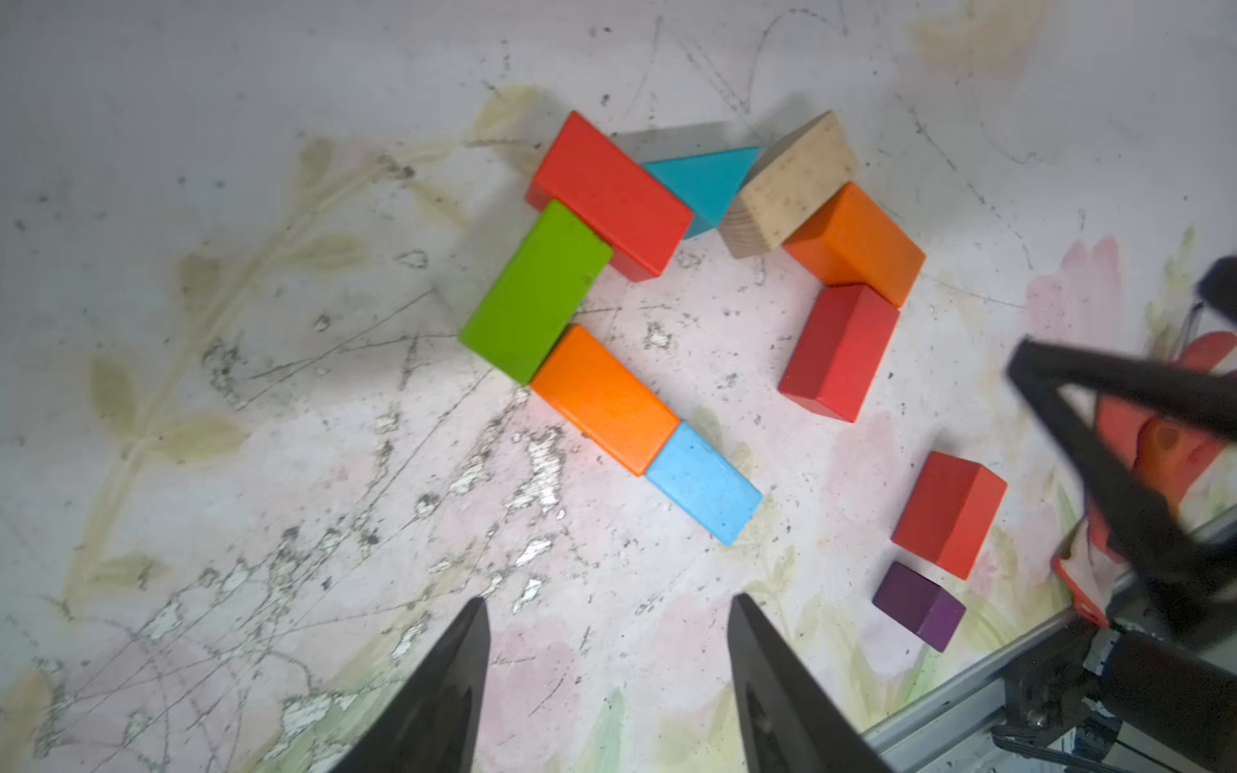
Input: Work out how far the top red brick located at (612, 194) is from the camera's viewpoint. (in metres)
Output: 0.164 m
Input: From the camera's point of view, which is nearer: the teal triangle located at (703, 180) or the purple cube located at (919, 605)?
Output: The teal triangle
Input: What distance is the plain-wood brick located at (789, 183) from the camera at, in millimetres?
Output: 188 mm
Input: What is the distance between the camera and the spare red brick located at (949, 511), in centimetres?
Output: 25.0 cm
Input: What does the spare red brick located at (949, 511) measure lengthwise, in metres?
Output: 0.060 m
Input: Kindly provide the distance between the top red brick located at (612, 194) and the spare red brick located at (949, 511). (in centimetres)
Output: 25.3 cm
